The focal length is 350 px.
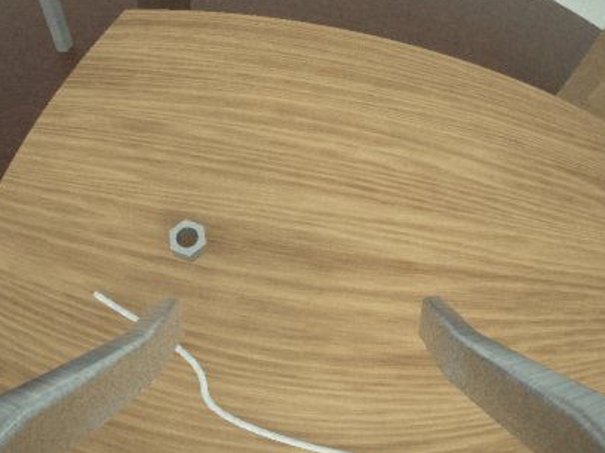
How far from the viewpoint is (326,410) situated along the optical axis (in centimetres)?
21.0

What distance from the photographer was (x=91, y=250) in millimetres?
236

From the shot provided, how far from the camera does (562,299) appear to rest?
271 millimetres

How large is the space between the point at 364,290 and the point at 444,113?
23.9 centimetres

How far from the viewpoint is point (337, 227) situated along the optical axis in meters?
0.28

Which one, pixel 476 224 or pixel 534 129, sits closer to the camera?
pixel 476 224

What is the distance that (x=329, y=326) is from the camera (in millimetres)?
238

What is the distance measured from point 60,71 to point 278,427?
178.4 centimetres

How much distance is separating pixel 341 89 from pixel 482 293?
250 millimetres

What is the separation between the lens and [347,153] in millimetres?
312

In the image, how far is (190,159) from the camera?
28.6 cm

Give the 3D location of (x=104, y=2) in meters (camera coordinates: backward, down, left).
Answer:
(-1.584, -1.382, 1.232)

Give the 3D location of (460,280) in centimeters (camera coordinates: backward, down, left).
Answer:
(-26.7, 4.6, -13.2)

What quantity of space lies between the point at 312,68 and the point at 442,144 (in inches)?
6.59

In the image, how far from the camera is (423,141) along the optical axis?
1.097 feet
